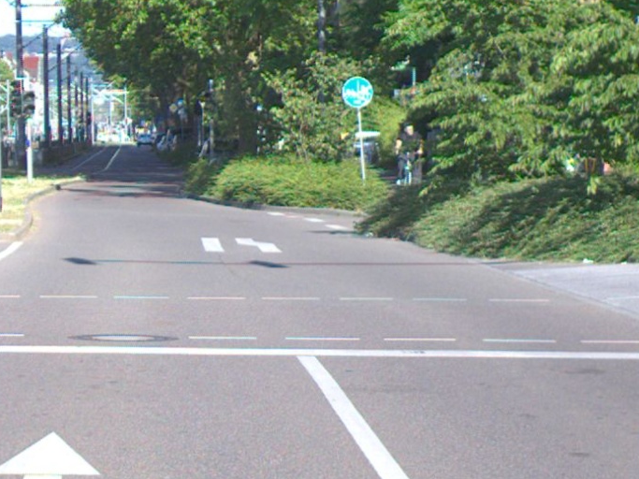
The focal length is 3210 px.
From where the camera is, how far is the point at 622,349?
2228 centimetres

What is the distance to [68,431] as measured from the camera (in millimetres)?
15950

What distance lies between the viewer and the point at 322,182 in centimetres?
6474

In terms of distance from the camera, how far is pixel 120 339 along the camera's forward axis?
73.4 ft

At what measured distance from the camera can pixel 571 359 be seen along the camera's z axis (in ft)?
69.4

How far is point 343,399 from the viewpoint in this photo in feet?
58.9

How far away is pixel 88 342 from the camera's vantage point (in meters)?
21.9

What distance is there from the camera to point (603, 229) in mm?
37838

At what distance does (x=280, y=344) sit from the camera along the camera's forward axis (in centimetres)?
2214
